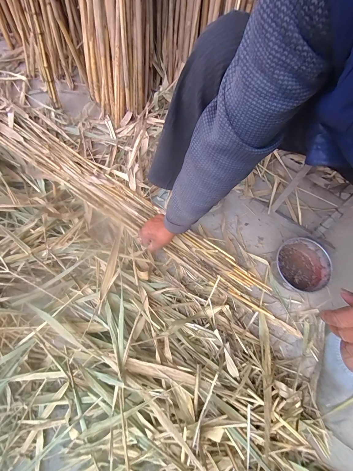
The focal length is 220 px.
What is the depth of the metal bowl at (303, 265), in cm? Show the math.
Edges: (275, 265), (332, 265)
Physical size ≈ 17.3 cm
Size in pixels = 332 − 275 = 57 px
Distance from the camera = focal length × physical size / size in pixels = 220 × 17.3 / 57 = 66.8 cm
